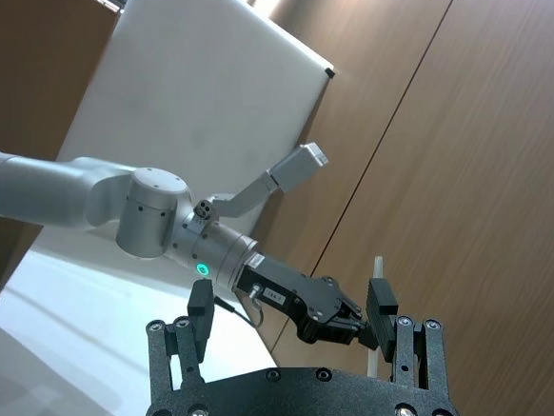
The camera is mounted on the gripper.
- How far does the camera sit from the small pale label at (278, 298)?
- about 0.353 meters
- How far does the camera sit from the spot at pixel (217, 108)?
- about 0.958 meters
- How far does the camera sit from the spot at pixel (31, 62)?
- about 0.769 meters
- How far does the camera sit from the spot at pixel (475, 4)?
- about 0.652 meters
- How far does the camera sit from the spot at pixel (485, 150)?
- about 0.537 meters
